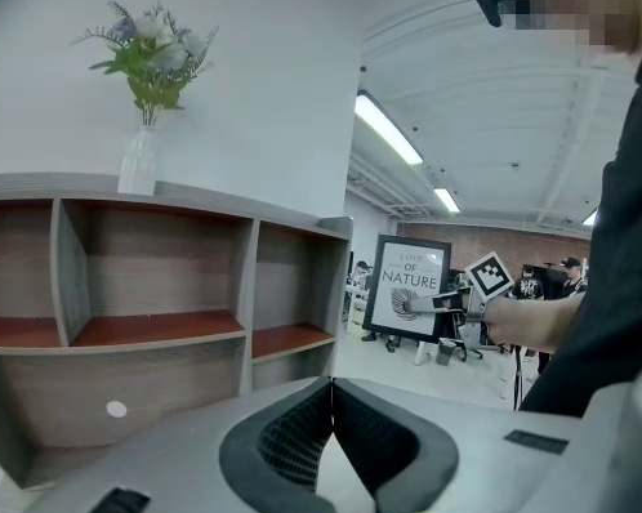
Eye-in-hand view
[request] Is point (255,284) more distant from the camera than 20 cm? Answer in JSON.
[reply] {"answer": true}
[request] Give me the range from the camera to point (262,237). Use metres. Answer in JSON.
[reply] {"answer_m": 0.481}
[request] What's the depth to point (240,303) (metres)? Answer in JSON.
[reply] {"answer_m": 0.361}
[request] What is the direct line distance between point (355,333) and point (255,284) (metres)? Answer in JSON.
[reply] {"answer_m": 2.816}
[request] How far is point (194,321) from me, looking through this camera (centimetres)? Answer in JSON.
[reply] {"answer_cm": 33.3}
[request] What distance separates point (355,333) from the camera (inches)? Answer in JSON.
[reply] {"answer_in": 115.7}
